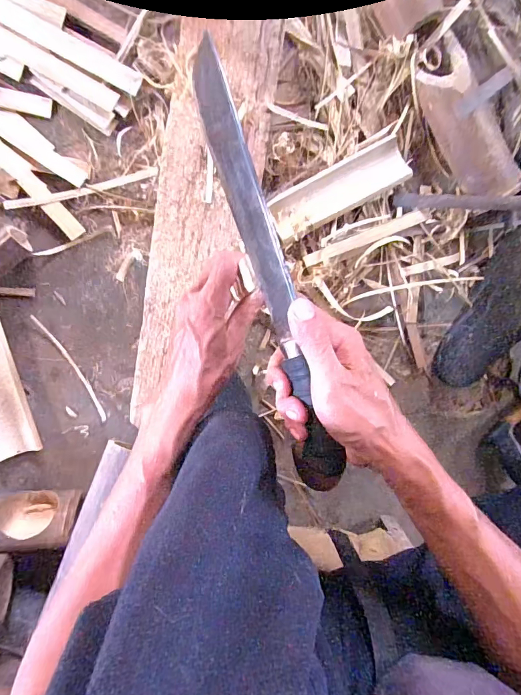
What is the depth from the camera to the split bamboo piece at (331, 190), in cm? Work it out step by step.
Edges: (275, 223), (401, 156)
Real size across the view ≈ 18.1 cm
Apparent size = sqrt((401 - 275)^2 + (223 - 156)^2) = 143 px
Focal length ≈ 400 px
Depth = focal length * real size / apparent size = 400 * 18.1 / 143 = 50.6 cm
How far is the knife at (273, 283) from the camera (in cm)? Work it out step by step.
Edges: (195, 54), (328, 489)
Real size across the view ≈ 32.1 cm
Apparent size = sqrt((328 - 195)^2 + (489 - 54)^2) = 455 px
Depth = focal length * real size / apparent size = 400 * 32.1 / 455 = 28.2 cm
